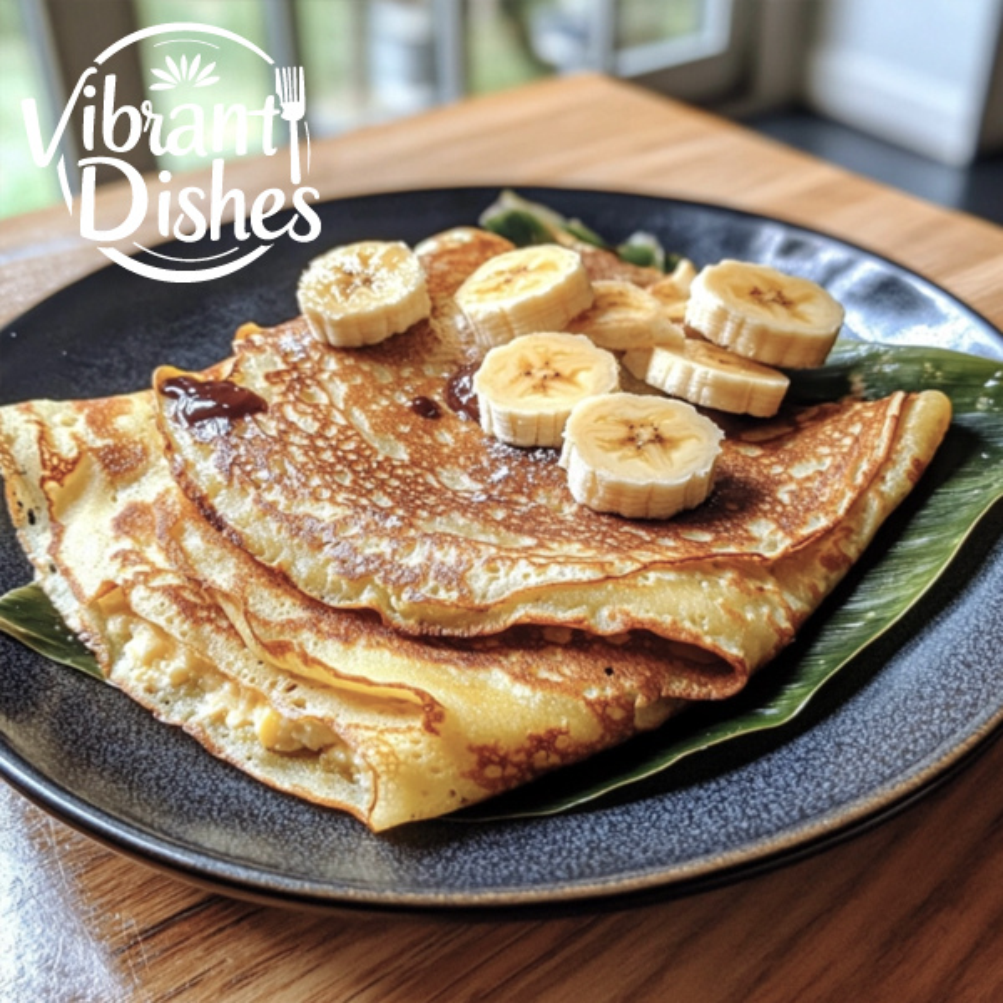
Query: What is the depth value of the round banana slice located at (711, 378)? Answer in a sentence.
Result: The round banana slice located at (711, 378) sits about 33.9 cm away.
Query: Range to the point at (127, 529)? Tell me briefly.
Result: Maybe 32.0 cm.
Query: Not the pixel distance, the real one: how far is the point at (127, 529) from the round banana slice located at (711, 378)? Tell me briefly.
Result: approx 11.5 cm
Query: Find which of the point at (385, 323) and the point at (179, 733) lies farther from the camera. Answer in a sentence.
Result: That's the point at (385, 323).
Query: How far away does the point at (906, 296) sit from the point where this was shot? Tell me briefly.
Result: Estimated at 37.7 cm.
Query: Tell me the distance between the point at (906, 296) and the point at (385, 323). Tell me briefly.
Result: ~11.5 cm
